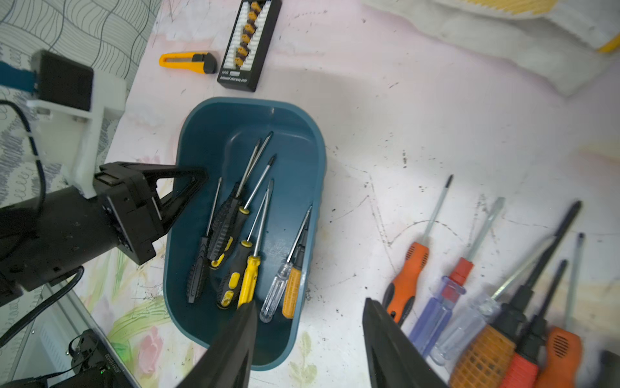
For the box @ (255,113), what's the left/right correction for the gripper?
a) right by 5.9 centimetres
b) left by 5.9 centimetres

b

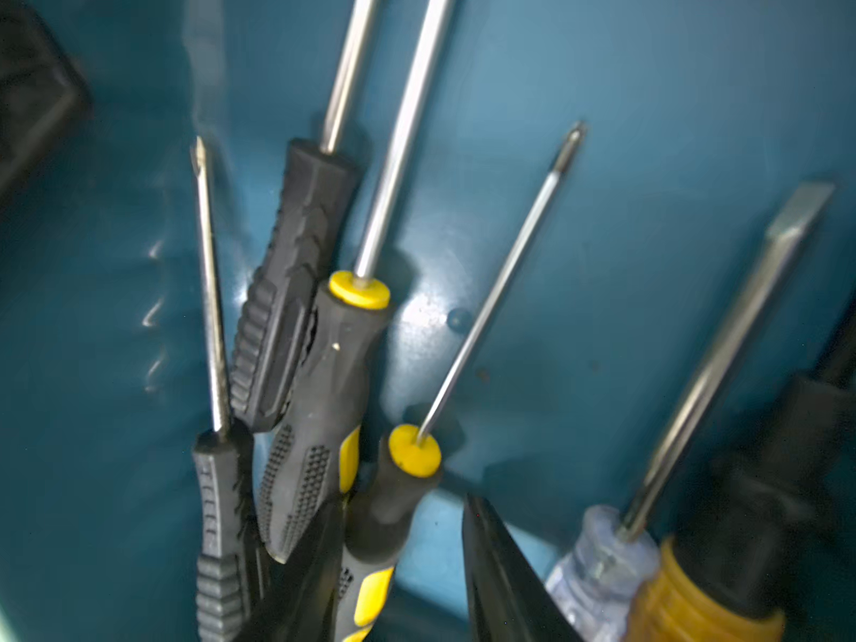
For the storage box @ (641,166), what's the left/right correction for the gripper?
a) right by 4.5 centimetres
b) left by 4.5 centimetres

a

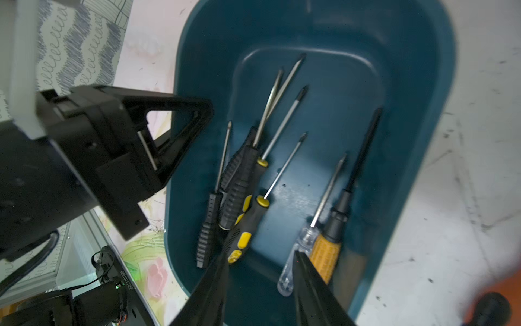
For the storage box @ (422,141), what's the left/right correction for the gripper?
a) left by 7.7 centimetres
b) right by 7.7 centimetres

b

